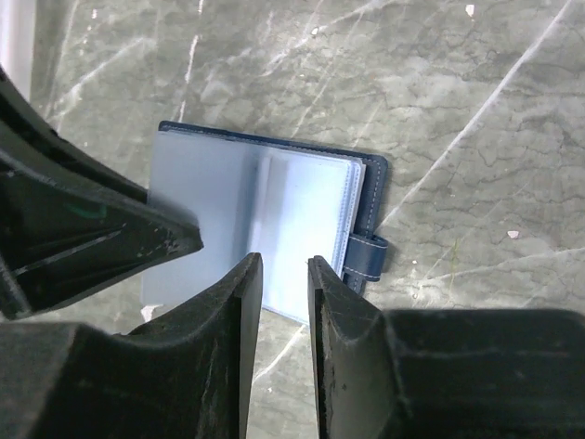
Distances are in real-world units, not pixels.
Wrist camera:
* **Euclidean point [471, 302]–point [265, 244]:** 5 inches
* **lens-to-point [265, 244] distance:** 9 inches
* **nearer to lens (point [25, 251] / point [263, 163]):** point [25, 251]
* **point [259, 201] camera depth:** 9 inches
